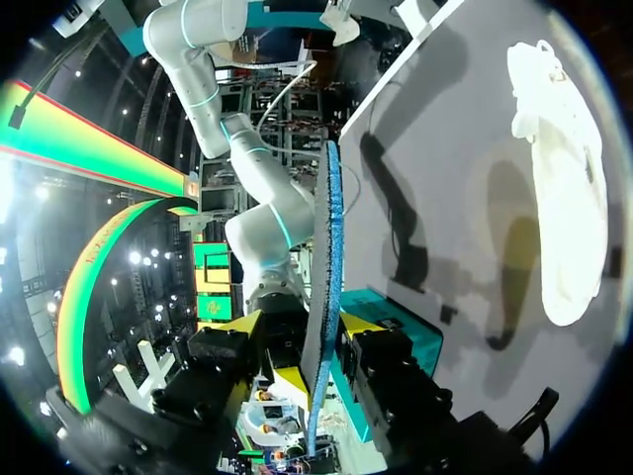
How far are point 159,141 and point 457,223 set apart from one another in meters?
5.96

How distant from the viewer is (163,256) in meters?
4.73

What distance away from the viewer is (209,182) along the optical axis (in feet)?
6.85

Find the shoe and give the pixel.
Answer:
[559, 178]

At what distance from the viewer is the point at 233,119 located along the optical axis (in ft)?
1.61

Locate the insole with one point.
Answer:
[326,247]

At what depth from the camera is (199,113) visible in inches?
15.66

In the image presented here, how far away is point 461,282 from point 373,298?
0.32m

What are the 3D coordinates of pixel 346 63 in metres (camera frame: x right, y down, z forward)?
(0.506, -2.381, 2.117)

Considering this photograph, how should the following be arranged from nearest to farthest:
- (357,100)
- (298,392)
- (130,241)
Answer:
(298,392), (357,100), (130,241)

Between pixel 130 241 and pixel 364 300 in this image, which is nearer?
pixel 364 300

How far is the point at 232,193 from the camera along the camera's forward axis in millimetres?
2210

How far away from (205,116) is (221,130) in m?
0.07

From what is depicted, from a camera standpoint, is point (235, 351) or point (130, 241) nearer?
point (235, 351)

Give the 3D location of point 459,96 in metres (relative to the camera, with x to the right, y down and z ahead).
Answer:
(0.255, -0.240, 0.226)

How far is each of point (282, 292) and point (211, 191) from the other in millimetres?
2187

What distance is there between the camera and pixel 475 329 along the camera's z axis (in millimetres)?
235

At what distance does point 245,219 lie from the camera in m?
0.35

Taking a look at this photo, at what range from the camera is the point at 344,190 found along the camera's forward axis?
869 millimetres
